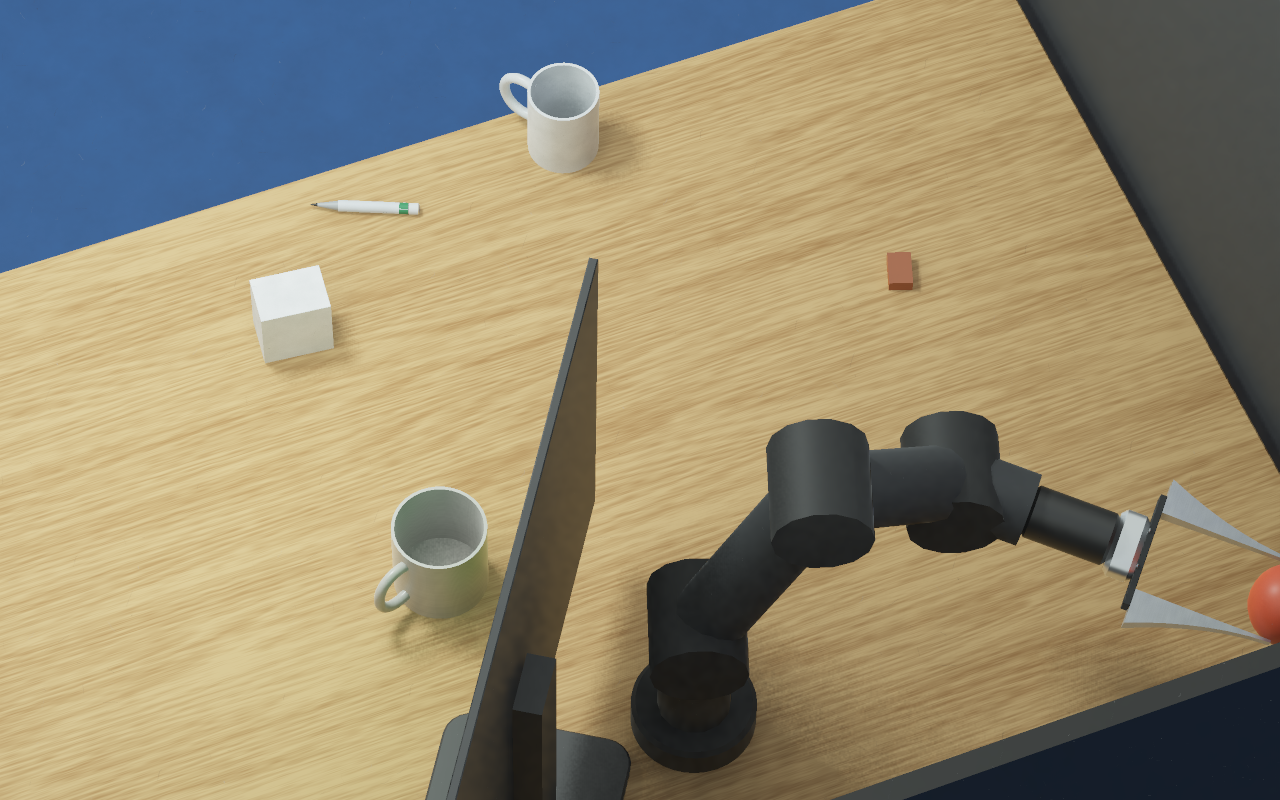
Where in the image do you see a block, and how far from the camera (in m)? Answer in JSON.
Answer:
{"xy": [291, 314], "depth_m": 4.403}

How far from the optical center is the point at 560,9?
18.922 feet

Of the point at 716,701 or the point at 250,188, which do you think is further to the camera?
the point at 250,188

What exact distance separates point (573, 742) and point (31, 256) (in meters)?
1.550

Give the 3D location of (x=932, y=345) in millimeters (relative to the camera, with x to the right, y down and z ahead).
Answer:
(274, -51, 4480)

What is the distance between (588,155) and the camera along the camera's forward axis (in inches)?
180.09

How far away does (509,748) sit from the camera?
3.985 metres

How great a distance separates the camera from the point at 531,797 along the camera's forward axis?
406.2 centimetres

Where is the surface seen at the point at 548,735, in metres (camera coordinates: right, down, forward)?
(-0.077, 0.282, 4.017)

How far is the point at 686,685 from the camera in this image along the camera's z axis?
411.2 cm

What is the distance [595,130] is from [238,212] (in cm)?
34.9

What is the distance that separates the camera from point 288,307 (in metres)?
4.408

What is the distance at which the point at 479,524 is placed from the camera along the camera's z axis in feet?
14.081

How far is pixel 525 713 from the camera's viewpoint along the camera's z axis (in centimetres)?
394.2

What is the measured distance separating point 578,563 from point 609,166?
1.638 feet

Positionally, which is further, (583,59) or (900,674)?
(583,59)

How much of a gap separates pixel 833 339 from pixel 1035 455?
0.733 feet

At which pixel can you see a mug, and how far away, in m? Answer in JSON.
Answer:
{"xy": [437, 554], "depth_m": 4.343}
